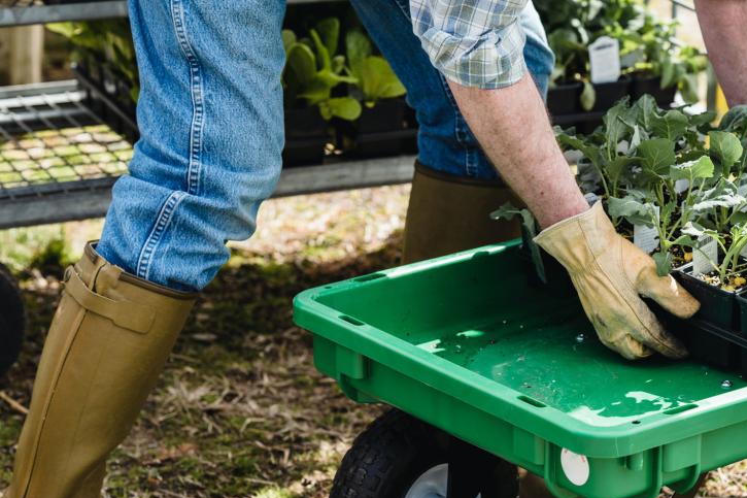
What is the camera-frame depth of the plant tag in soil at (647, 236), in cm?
317.9
